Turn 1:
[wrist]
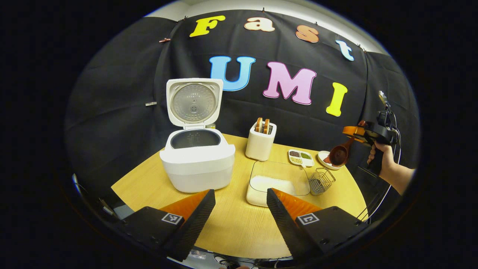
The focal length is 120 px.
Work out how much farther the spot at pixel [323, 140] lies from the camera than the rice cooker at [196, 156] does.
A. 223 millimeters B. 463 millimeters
B
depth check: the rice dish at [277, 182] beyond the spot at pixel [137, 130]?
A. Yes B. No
B
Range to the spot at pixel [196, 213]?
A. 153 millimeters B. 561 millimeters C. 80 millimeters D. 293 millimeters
C
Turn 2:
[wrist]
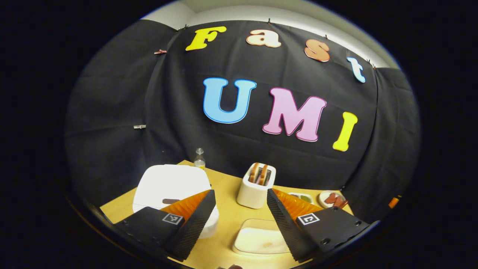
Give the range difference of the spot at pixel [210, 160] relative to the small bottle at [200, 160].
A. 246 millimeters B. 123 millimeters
B
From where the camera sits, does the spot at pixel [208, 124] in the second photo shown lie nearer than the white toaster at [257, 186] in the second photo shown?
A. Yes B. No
B
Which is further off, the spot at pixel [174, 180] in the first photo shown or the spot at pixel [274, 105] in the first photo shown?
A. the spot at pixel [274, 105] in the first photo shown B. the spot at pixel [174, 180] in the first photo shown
A
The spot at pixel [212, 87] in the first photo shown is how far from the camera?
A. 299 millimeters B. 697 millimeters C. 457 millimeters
C
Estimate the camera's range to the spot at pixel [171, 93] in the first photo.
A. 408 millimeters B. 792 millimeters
A
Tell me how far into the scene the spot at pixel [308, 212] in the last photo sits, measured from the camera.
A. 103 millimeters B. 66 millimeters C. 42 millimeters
B
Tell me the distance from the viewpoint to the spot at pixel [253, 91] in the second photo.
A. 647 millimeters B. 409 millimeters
A
